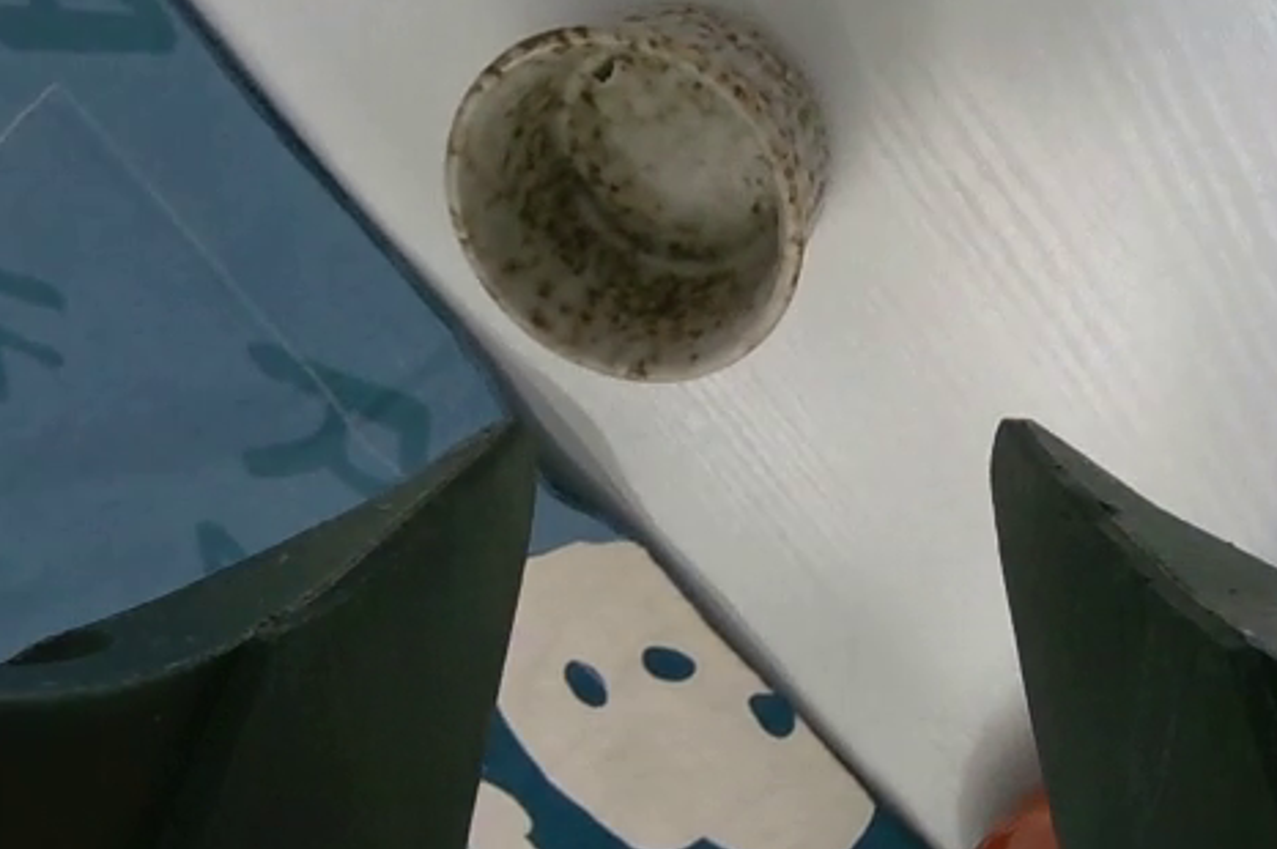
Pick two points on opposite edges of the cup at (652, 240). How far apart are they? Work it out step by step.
Real size ≈ 7.0 cm
Endpoints: (606, 23), (683, 379)
Size in pixels = √((683 - 606)² + (379 - 23)²) = 364 px
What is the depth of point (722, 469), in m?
0.272
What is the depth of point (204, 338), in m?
0.296
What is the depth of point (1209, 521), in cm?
24.1
